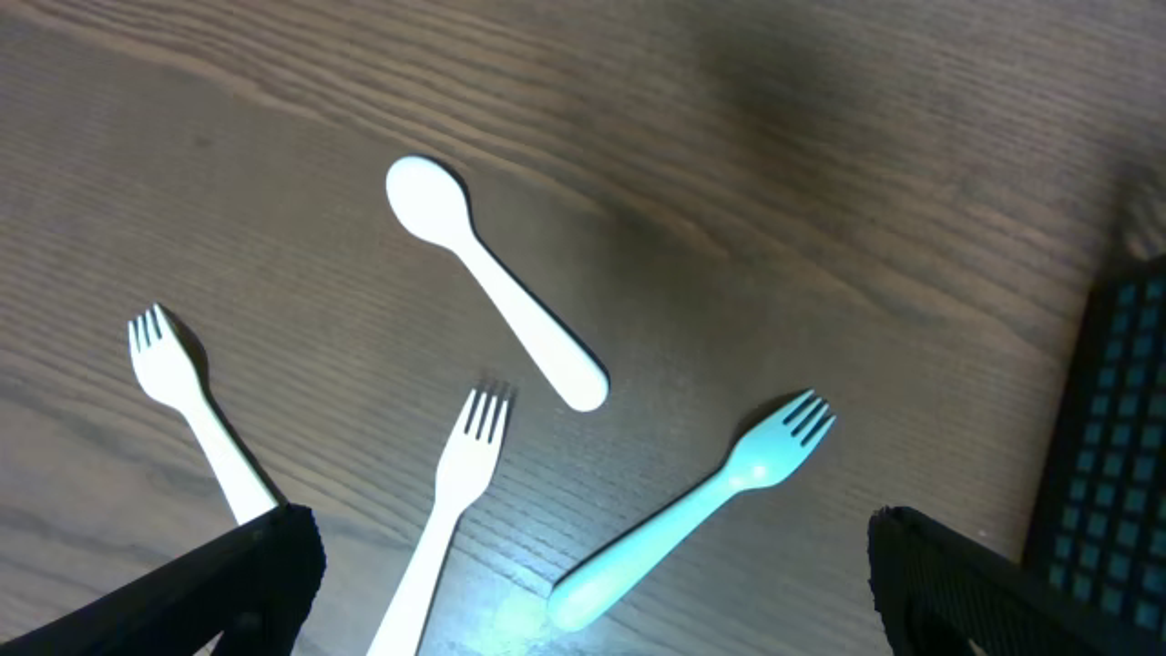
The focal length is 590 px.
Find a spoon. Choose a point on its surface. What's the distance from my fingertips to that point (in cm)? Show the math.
Where the fingertips would meet: at (581, 539), depth ≈ 9.5 cm
Spoon: at (427, 197), depth ≈ 29.6 cm
Ahead = object depth - fingertip depth = 29.6 - 9.5 = 20.1 cm
Right of the fingertips ≈ -7.9 cm
Down from the fingertips ≈ -10.0 cm
Total distance = √(ahead² + right² + down²) = √(20.1² + (-7.9)² + (-10.0)²) = 23.8 cm
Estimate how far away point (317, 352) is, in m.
0.29
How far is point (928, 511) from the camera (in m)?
0.27
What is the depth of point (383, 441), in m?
0.29
